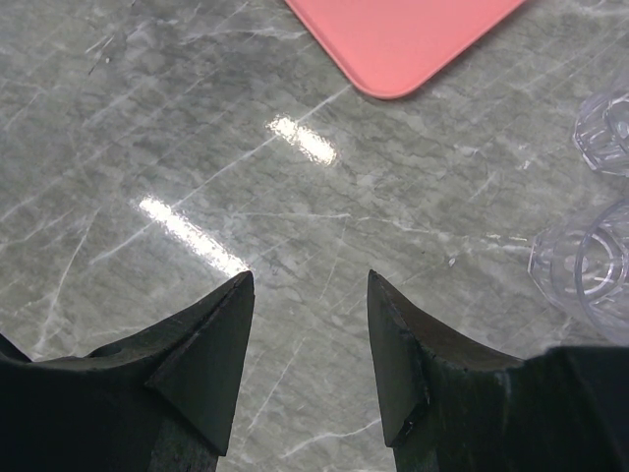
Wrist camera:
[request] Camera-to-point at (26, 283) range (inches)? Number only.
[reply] 13.3
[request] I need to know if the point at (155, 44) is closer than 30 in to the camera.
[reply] Yes
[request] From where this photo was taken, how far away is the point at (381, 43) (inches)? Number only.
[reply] 11.4
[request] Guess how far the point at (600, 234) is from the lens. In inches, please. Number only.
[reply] 10.7
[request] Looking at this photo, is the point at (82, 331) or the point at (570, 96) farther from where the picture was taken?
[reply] point at (82, 331)
